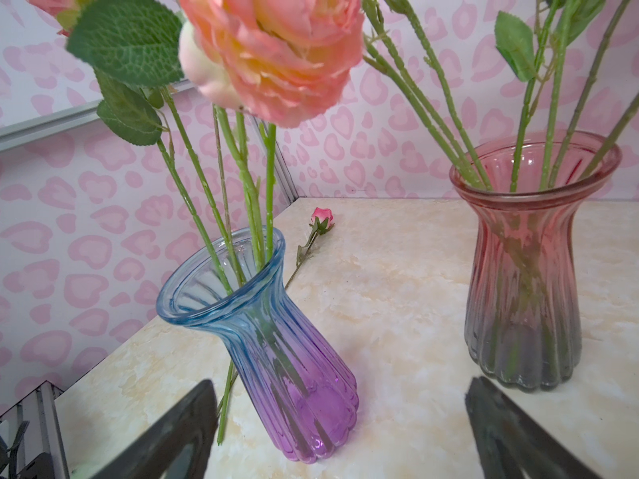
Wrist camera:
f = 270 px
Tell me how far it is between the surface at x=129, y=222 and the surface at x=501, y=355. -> ~76.5 cm.
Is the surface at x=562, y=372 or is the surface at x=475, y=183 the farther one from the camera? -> The surface at x=562, y=372.
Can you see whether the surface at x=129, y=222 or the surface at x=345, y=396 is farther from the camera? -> The surface at x=129, y=222.
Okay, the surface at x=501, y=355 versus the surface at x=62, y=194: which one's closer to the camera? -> The surface at x=501, y=355.
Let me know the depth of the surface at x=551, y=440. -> ~6.1 cm.
